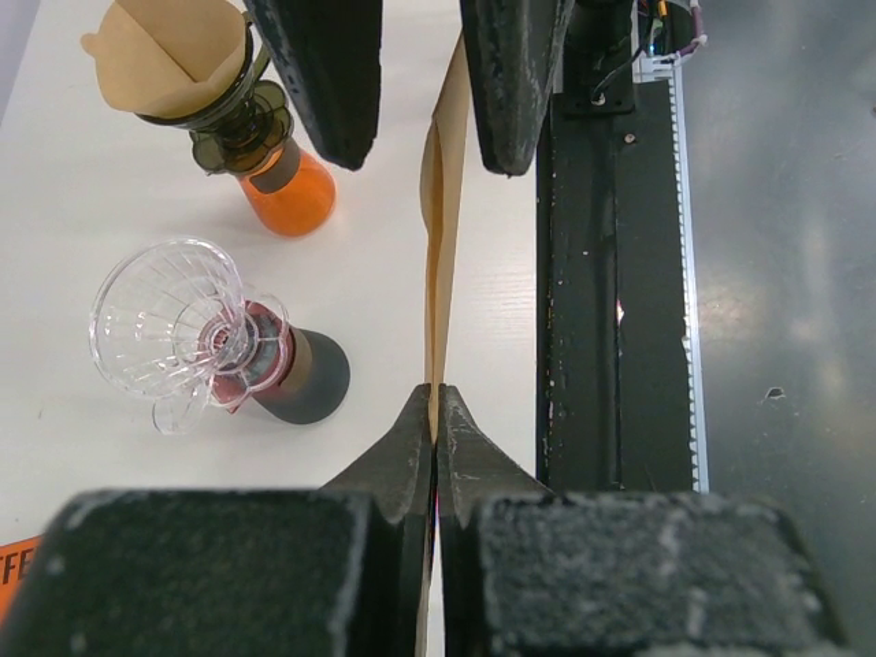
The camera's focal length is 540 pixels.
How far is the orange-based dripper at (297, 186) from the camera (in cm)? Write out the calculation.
True size ≈ 8.2 cm
Edges: (259, 217), (323, 167)
Size in the image = √((323 - 259)² + (217 - 167)²) = 81 px
Distance from the camera = focal length × true size / size in the image = 540 × 8.2 / 81 = 54.7 cm
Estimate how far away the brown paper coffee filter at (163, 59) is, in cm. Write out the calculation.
True size ≈ 10.4 cm
Edges: (95, 59), (242, 59)
Size in the image = 242 - 95 = 147 px
Distance from the camera = focal length × true size / size in the image = 540 × 10.4 / 147 = 38.2 cm
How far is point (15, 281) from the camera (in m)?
0.625
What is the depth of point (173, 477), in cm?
52.0
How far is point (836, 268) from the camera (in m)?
0.464
